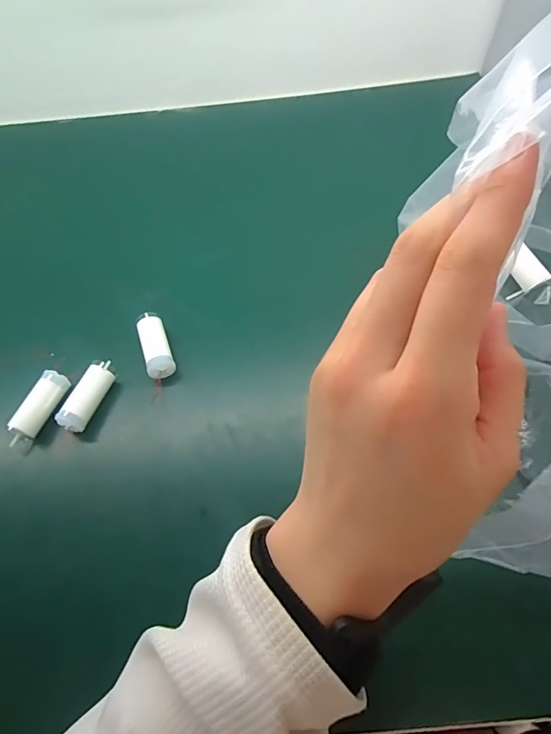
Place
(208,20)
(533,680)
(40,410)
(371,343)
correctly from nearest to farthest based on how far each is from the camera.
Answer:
(371,343) → (533,680) → (40,410) → (208,20)

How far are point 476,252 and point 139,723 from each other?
210 mm

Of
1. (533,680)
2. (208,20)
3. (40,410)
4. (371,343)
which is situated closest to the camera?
(371,343)

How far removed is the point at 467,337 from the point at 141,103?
0.584 metres

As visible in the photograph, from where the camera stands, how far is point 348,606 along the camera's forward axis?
143 millimetres

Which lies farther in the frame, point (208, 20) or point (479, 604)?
point (208, 20)

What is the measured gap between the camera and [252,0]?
505 mm

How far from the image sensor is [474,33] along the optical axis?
486 millimetres

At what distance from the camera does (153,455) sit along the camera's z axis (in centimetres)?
30.6

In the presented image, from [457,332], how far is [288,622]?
0.347 ft

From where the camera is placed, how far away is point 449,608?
0.271m

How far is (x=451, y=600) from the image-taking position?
0.273m

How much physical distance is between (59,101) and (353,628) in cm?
63.4

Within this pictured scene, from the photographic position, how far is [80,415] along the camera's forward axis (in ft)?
1.001

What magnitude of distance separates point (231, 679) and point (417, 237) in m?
0.154

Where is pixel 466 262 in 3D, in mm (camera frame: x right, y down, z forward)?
(52, -28, 116)

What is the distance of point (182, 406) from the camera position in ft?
1.062

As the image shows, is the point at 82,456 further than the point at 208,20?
No

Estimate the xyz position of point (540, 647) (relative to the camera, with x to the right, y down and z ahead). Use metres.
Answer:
(0.157, 0.167, 0.253)

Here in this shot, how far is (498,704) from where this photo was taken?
24.5cm

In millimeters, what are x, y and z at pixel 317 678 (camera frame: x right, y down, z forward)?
(13, 98, 134)

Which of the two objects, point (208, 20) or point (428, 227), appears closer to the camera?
point (428, 227)

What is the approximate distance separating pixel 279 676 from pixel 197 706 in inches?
1.47
